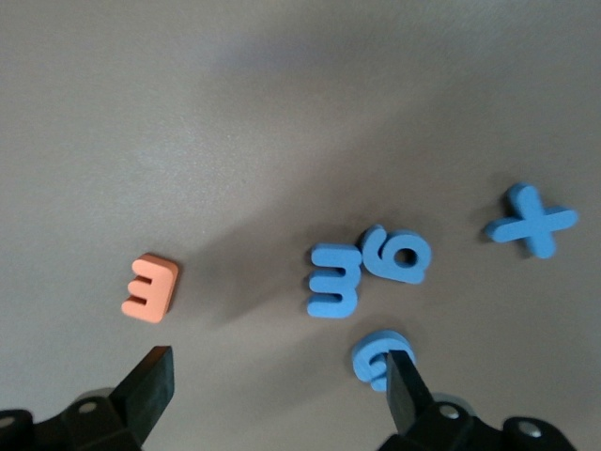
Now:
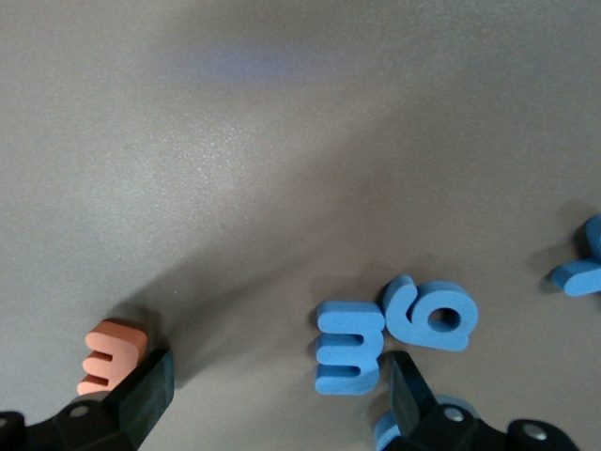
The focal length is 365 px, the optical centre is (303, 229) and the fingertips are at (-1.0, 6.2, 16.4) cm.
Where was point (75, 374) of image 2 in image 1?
[119, 297]
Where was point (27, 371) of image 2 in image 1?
[81, 295]
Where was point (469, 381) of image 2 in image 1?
[425, 310]
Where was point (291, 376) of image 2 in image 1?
[289, 303]
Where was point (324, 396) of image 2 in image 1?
[314, 320]
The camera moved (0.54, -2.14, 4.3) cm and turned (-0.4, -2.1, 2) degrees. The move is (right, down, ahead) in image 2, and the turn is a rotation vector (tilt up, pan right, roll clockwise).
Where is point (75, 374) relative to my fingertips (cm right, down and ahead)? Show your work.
Match in image 1: (119, 297)
Lens distortion: small
Corrected for the turn = (119, 297) rotated by (0.4, 2.1, -2) degrees = (138, 299)
Parallax in y = 299 − 374 = -75 px
Pixels from centre = 299 − 229 = 70 px
Depth = (focal length × move down − pixels from centre × move ahead) / parallax = (365 × (-2.14) − 70 × 4.3) / (-75) = (-781.1 − 301) / (-75) = -1082.1 / (-75) = 14.4 cm
Right of the camera = (x − centre x) × depth / focal length = (75 − 303) × 14.4 / 365 = -9.0 cm
Down from the camera = (y − centre y) × depth / focal length = (374 − 229) × 14.4 / 365 = 5.7 cm
Offset = (right, down, depth) − fingertips = (-9.0, 5.7, 14.4) − (-1.0, 6.2, 16.4) = (-8.0, -0.5, -2.0) cm
Would closing now pinch that exact spot? no
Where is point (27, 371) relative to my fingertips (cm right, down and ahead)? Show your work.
Match in image 1: (81, 295)
Lens distortion: small
Corrected for the turn = (81, 295) rotated by (0.4, 2.1, -2) degrees = (102, 298)
Parallax in x = 102 − 27 = 75 px
Pixels from centre = 102 − 303 = -201 px
Depth = (focal length × move right − pixels from centre × move ahead) / parallax = (365 × 0.54 − (-201) × 4.3) / 75 = (197.1 − (-864.3)) / 75 = 1061.4 / 75 = 14.2 cm
Right of the camera ≈ -10.9 cm
Down from the camera ≈ 5.6 cm
Offset = (right, down, depth) − fingertips = (-10.9, 5.6, 14.2) − (-1.0, 6.2, 16.4) = (-9.9, -0.6, -2.2) cm
Would closing now pinch that exact spot? no
